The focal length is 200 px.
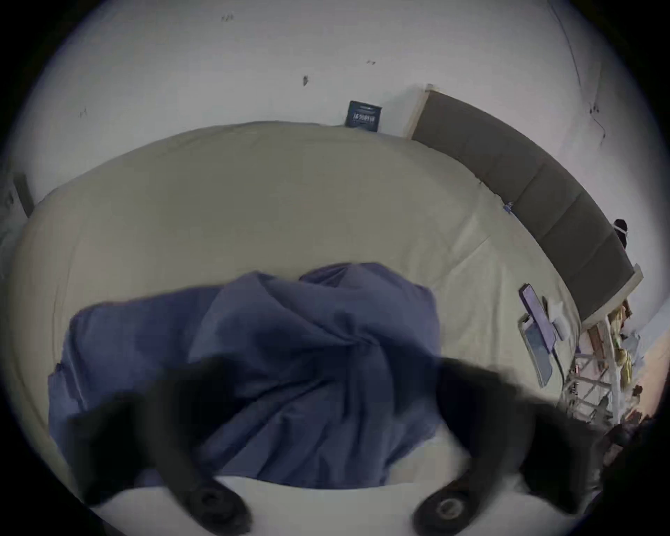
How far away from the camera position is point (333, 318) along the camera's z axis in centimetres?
11.1

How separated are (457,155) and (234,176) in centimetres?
82.8

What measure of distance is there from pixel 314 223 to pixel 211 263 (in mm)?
136

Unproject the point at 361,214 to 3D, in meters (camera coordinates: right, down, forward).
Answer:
(0.040, -0.083, 0.292)

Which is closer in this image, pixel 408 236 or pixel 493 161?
pixel 408 236

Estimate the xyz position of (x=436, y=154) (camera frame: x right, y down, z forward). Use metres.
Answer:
(0.426, -0.483, 0.675)

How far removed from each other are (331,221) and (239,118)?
2.338 ft

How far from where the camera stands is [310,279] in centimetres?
18.1

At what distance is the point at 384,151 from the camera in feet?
1.72

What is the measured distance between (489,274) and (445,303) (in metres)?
0.15

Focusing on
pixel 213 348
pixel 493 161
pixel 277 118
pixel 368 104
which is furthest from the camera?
pixel 368 104

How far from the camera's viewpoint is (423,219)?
1.074ft

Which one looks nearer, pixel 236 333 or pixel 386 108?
pixel 236 333

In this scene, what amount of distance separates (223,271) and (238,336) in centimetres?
10.7

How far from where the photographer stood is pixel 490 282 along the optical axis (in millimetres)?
277

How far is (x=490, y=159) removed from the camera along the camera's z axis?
1.675 feet

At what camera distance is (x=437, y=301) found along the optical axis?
22.5 cm

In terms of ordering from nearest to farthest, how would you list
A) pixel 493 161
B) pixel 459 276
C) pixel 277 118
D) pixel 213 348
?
pixel 213 348, pixel 459 276, pixel 493 161, pixel 277 118

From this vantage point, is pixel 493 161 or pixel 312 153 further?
pixel 493 161

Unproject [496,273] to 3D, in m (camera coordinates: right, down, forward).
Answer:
(0.307, 0.009, 0.296)

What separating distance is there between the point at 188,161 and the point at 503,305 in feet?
2.20

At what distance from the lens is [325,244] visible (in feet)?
0.77

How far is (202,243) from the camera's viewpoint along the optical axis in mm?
195
